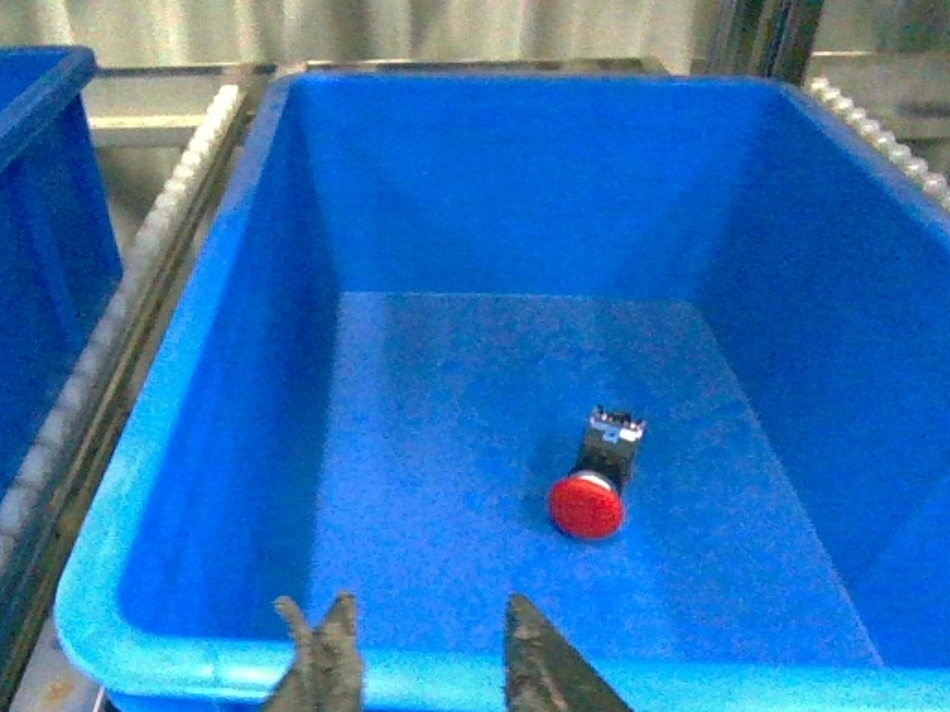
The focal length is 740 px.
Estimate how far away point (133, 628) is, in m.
0.168
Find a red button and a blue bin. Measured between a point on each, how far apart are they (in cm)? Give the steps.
Red button: at (583, 508), depth ≈ 38.7 cm
Blue bin: at (748, 580), depth ≈ 37.9 cm
Gap across the image ≈ 9.1 cm
Depth gap = 38.7 - 37.9 = 0.8 cm
Distance = √(gap across the image² + depth gap²) = √(9.1² + 0.8²) = 9.1 cm
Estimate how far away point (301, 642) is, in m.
0.087
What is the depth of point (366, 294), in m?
0.596
